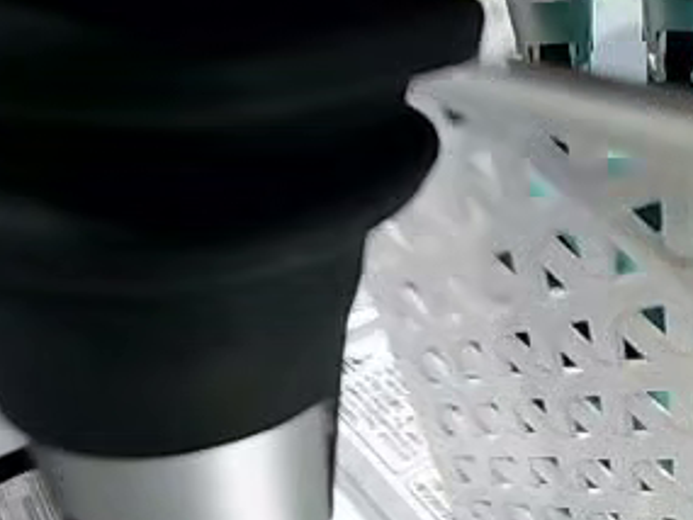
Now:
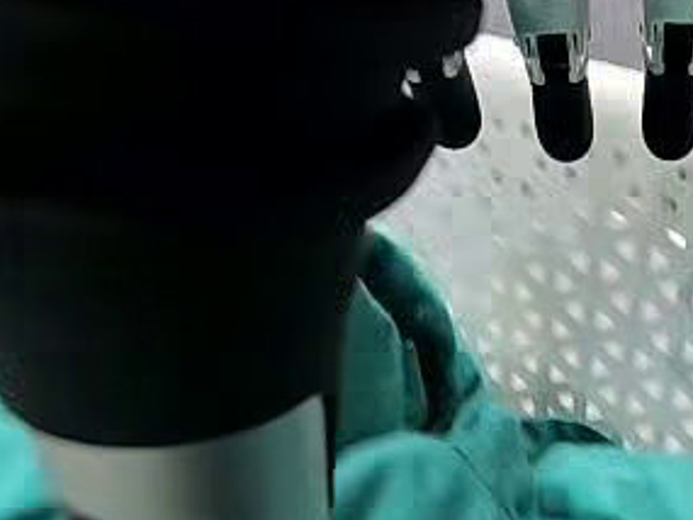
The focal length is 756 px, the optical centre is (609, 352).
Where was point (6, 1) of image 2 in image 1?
on the gripper
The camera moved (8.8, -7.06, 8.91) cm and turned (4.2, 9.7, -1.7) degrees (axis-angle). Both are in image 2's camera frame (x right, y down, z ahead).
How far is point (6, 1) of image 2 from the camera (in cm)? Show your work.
Match in image 1: it moves with the camera, so can't triangulate
Depth ≈ 4.0 cm
